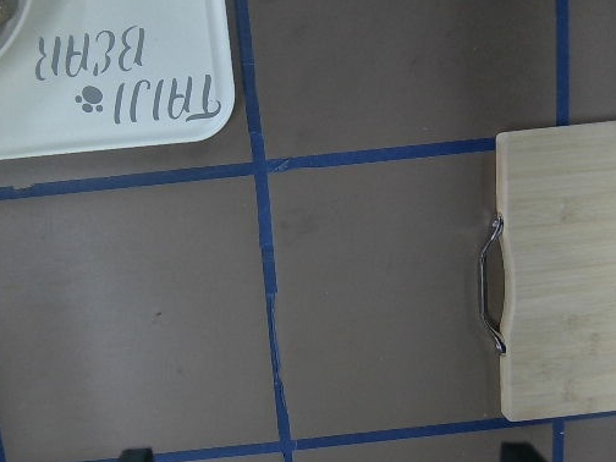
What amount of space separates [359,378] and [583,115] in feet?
0.893

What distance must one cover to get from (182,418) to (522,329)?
0.289 meters

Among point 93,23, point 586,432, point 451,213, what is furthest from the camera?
point 586,432

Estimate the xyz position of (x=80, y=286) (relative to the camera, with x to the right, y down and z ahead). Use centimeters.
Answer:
(-18.1, 4.4, 44.0)

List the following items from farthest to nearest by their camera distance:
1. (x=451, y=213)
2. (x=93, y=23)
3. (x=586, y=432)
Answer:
1. (x=586, y=432)
2. (x=451, y=213)
3. (x=93, y=23)

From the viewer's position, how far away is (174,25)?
411 mm

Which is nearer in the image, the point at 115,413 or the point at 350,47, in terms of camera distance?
the point at 350,47

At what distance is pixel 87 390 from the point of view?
0.455 m

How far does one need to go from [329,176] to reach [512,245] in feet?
0.500

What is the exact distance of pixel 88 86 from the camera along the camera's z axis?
0.414 m

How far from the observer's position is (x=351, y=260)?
45.4 centimetres

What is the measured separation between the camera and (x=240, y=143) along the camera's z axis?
43.1 centimetres

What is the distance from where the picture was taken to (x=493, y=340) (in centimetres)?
47.2

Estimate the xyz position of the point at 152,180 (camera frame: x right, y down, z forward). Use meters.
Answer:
(-0.120, -0.039, 0.431)

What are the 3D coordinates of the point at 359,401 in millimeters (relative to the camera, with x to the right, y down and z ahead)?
(44, 144, 475)

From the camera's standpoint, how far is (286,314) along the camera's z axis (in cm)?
45.8

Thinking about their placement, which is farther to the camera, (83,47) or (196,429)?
(196,429)

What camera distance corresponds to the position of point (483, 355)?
47.5cm

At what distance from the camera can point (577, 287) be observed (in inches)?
17.95

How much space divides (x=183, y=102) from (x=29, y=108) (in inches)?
4.49

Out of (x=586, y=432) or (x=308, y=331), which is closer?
(x=308, y=331)

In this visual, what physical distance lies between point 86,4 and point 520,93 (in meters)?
0.328

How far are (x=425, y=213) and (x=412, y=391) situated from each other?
15.2 centimetres
